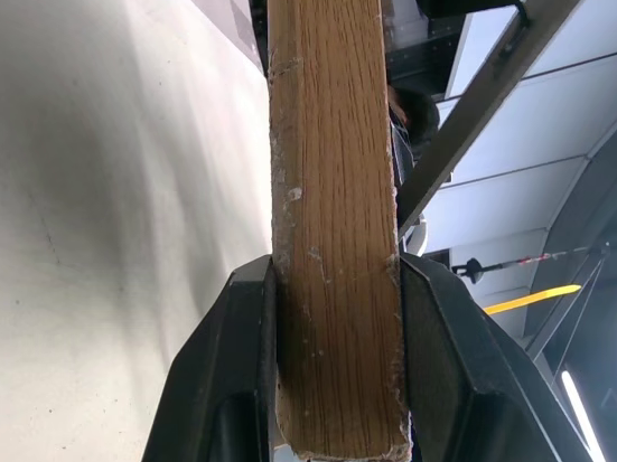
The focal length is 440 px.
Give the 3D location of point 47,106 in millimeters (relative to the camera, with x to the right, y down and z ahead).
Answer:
(-109, -52, 182)

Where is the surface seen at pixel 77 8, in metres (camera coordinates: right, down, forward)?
(-0.116, -0.113, 0.221)

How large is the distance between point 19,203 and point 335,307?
13.2cm

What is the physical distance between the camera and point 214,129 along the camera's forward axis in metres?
0.384

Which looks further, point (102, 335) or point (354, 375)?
point (102, 335)

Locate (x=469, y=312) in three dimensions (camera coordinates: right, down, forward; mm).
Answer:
(26, 13, 70)

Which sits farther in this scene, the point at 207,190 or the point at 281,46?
the point at 207,190

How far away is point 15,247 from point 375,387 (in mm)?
133

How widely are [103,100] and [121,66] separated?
0.120 ft

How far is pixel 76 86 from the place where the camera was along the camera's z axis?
0.670ft

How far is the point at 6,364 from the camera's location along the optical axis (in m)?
0.134

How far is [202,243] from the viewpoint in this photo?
0.995 ft

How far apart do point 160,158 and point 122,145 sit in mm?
41

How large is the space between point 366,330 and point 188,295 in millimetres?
200

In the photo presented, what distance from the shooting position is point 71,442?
151 mm

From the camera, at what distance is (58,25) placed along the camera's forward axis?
0.203 m

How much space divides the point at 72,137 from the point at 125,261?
0.061 meters

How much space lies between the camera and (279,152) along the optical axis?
0.096 m

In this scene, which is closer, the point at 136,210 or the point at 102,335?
the point at 102,335

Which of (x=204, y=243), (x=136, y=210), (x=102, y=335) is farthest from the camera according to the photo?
(x=204, y=243)

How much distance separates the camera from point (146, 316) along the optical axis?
214 millimetres

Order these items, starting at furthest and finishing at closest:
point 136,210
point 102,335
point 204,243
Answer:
point 204,243, point 136,210, point 102,335

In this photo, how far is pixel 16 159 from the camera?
0.159 m
